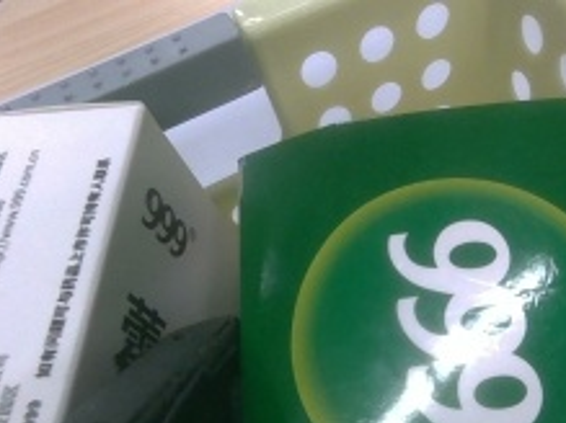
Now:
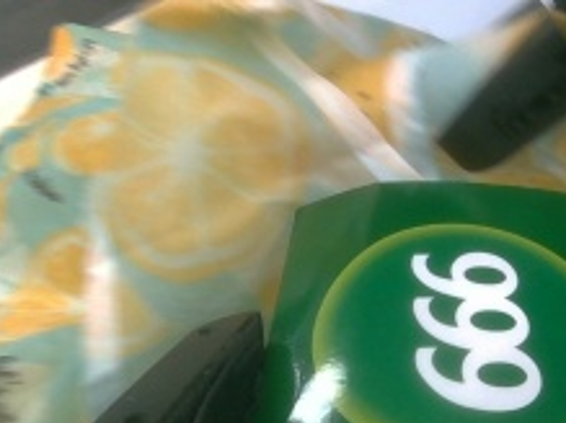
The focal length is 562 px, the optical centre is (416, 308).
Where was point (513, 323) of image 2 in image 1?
moved
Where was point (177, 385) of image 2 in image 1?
on the gripper
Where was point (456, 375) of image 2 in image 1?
moved
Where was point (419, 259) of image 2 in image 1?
moved
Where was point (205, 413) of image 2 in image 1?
on the gripper
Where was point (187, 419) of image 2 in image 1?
on the gripper
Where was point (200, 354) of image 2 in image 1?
on the gripper
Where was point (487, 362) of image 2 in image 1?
moved
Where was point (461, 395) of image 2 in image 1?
moved
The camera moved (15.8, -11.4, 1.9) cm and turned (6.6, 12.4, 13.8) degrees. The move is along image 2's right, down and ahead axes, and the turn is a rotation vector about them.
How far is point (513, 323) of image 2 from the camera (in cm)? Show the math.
Match in image 1: it moved, so can't triangulate
Depth ≈ 8.2 cm
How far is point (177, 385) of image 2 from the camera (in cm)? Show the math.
Match in image 1: it moves with the camera, so can't triangulate
Depth ≈ 6.8 cm
